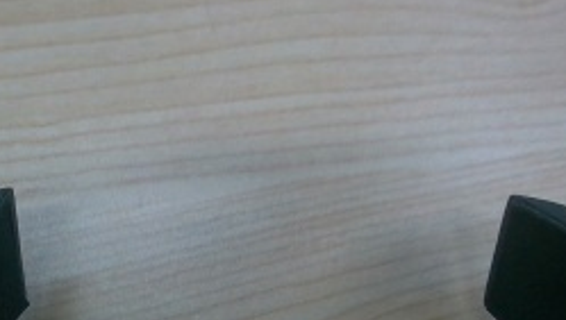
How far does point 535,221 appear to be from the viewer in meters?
0.085

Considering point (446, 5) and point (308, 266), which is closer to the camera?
point (308, 266)

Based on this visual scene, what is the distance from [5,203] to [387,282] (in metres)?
0.079

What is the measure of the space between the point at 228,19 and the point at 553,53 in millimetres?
90

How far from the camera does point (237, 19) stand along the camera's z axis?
0.144 meters

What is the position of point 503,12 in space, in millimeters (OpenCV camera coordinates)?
(62, -42, 156)

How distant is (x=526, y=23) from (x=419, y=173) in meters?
0.063

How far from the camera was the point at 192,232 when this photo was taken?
110 millimetres

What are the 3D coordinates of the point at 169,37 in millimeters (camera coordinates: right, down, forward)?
(-32, -34, 137)

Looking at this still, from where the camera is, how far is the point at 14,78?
4.91 inches

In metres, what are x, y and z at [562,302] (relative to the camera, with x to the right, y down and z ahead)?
(0.042, 0.022, 0.080)

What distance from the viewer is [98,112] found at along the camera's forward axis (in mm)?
123

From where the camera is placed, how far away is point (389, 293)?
4.29 inches

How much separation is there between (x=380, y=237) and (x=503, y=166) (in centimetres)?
3.7

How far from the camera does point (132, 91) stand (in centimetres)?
12.7

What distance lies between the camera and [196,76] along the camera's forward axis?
13.2 centimetres

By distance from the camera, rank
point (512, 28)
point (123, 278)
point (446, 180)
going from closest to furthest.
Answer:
point (123, 278)
point (446, 180)
point (512, 28)

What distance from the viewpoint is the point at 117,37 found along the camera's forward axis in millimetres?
135

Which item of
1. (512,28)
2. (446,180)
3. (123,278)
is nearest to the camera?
(123,278)

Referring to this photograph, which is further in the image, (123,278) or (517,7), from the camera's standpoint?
(517,7)

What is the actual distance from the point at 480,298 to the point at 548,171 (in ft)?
0.128

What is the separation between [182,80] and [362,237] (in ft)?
0.200

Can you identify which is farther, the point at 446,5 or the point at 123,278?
the point at 446,5
